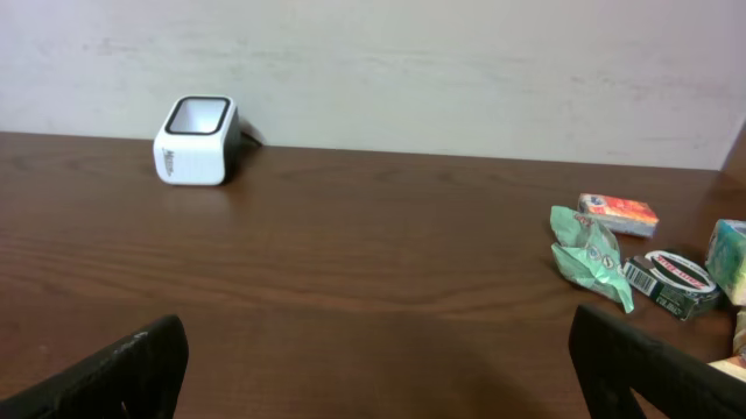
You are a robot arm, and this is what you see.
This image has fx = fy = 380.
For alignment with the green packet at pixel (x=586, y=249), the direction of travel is right.
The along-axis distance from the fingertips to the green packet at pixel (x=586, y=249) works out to 245 millimetres.
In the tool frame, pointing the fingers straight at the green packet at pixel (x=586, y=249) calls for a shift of 209 millimetres to the right and 117 millimetres down.
